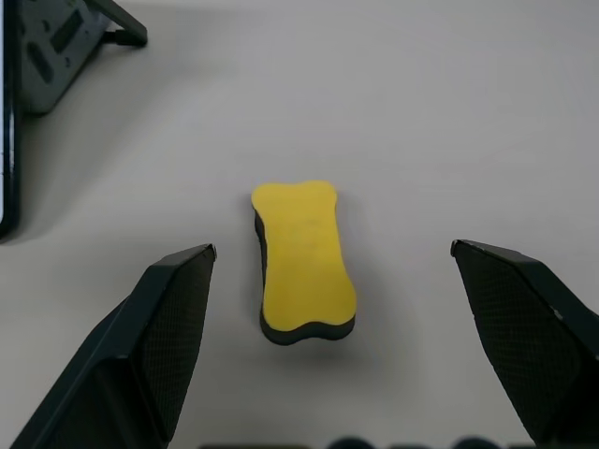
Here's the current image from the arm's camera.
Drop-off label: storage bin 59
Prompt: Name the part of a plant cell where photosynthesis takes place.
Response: The chloroplast

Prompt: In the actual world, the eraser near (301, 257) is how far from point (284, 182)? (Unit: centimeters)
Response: 5.6cm.

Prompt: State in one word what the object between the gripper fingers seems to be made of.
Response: Foam

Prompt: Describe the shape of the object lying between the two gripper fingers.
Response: Rectangular with a narrowed waist

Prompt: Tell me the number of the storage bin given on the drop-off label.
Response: Bin 59

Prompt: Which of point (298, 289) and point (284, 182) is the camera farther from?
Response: Point (284, 182).

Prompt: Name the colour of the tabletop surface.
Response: Light grey

